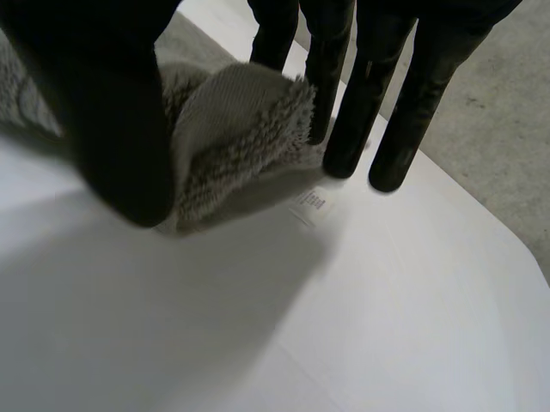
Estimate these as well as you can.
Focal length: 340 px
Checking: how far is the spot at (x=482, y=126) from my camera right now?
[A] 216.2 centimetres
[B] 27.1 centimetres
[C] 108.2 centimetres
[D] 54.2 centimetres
D
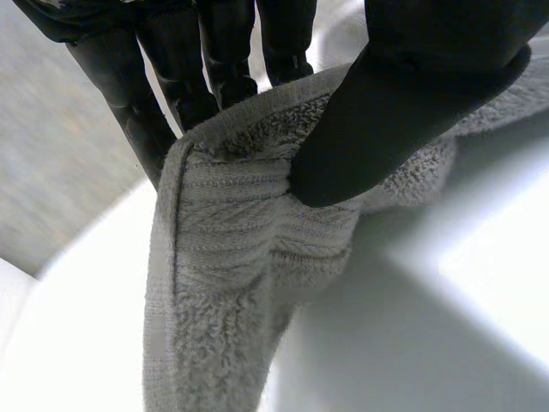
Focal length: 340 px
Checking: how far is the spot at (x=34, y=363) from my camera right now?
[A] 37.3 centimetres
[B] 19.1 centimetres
A
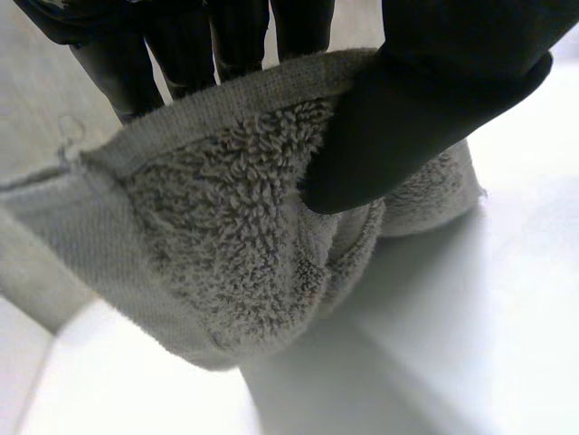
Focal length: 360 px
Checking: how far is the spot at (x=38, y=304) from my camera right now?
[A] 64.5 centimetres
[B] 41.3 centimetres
A
